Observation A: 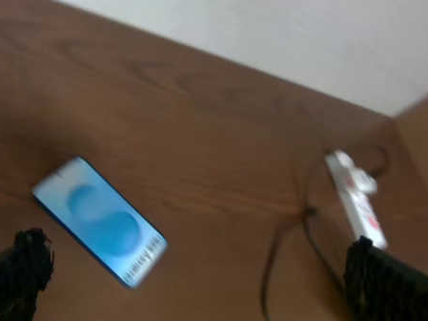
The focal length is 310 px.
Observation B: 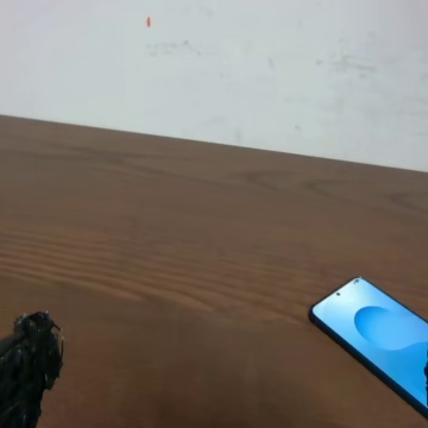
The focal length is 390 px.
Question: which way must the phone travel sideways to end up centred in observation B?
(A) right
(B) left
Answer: (B) left

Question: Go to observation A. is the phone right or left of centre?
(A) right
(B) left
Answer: (B) left

